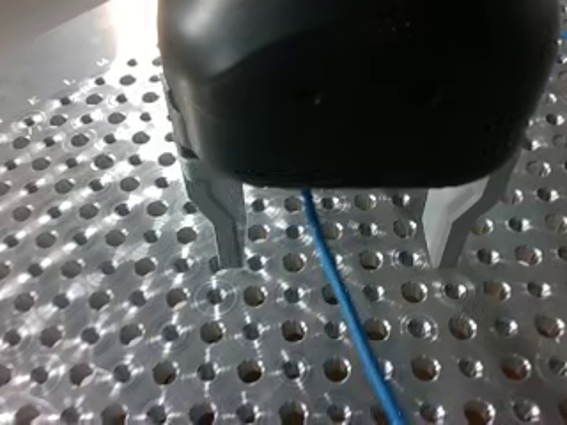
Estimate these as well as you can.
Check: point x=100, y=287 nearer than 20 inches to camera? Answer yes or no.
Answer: yes
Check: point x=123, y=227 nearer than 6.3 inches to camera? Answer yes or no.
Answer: no
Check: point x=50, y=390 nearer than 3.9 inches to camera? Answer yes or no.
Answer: no
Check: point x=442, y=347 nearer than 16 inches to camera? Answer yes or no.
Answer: yes
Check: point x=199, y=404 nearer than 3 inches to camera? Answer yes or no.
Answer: no
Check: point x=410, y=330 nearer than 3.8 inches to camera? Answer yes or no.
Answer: no
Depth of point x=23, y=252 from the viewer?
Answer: About 8.5 inches.
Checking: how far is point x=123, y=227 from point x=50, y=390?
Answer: Somewhere around 2.7 inches.
